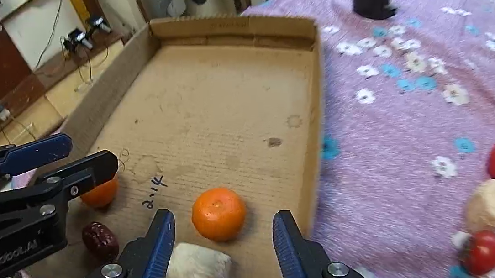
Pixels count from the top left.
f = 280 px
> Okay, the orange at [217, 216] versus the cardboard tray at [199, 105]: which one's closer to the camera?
the orange
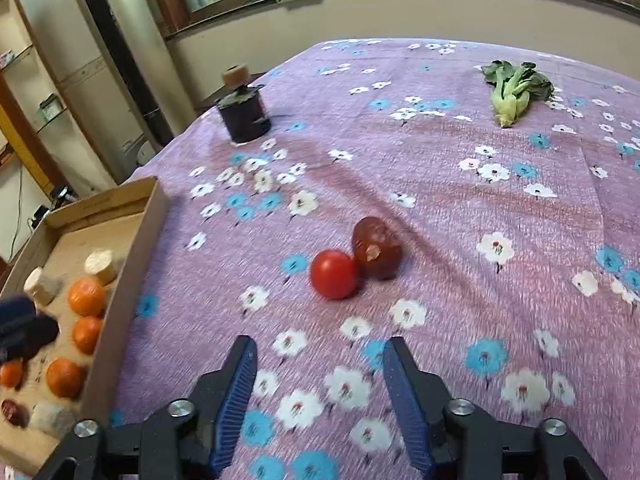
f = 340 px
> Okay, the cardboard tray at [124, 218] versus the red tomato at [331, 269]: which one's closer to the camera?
the red tomato
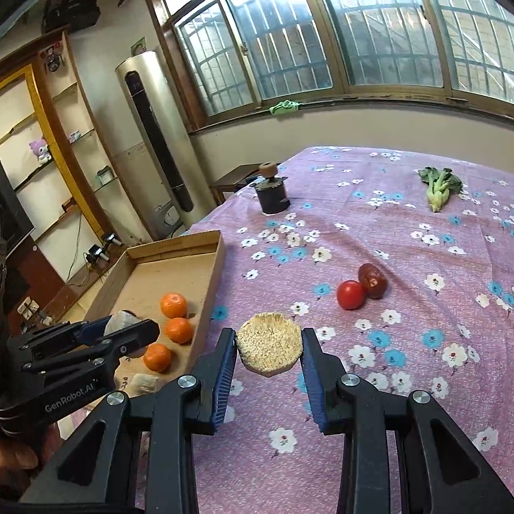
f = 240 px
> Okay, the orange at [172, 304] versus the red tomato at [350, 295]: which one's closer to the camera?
the red tomato
